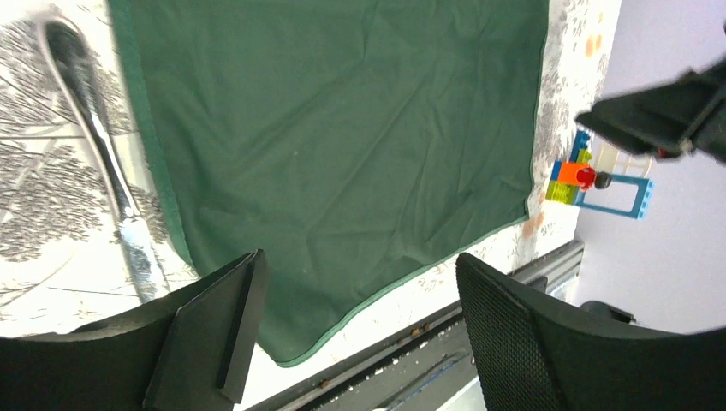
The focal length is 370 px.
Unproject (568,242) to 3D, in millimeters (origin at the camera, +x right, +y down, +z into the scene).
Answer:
(409, 67, 737)

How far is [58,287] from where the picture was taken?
182mm

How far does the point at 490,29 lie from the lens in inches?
15.14

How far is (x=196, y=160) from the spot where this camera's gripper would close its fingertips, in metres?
0.125

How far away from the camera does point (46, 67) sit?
16.2cm

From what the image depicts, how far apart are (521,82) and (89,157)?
1.471 ft

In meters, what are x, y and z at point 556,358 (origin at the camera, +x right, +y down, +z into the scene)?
(0.037, 0.029, 0.071)

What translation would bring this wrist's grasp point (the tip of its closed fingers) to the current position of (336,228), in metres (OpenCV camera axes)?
(-0.020, -0.004, 0.150)

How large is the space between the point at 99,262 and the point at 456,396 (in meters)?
0.491

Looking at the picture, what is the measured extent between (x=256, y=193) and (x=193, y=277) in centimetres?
6.6

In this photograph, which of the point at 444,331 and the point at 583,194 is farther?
the point at 583,194

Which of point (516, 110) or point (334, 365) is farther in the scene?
point (516, 110)

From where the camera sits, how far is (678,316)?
2.300 feet

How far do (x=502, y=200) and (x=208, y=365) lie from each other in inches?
17.81

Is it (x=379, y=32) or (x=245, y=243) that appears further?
(x=379, y=32)

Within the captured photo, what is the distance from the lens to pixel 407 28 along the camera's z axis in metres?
0.304

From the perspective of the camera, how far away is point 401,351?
0.408 m

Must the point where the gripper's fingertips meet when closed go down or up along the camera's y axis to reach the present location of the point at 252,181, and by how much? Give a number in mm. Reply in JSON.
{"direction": "up", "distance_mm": 37}

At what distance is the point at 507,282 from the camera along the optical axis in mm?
104

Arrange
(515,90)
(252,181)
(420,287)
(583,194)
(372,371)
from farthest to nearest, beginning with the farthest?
(583,194) > (515,90) > (420,287) > (372,371) > (252,181)

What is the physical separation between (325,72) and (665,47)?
709 mm

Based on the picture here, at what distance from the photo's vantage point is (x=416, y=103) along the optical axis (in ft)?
1.088

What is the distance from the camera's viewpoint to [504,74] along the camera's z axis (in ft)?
1.380

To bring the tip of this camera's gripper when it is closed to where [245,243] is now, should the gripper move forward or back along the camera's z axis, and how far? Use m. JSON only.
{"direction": "forward", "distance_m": 0.098}

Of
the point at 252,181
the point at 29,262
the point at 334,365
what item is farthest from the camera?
the point at 334,365

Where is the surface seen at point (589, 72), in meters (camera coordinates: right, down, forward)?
(0.370, -0.226, 0.600)

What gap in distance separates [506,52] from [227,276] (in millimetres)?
415
